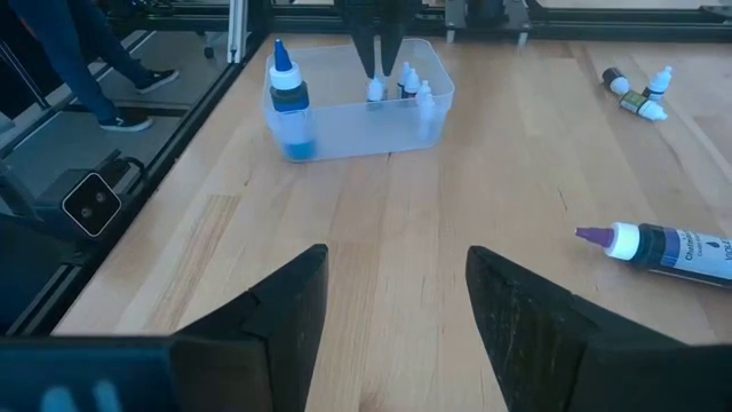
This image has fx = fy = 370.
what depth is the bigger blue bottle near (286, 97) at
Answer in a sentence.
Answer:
The camera's distance to the bigger blue bottle near (286, 97) comes out to 33.6 cm.
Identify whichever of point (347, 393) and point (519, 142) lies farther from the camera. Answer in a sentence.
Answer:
Between point (519, 142) and point (347, 393), the one that lies farther from the camera is point (519, 142).
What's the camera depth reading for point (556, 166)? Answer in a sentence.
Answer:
Point (556, 166) has a depth from the camera of 36.9 cm.
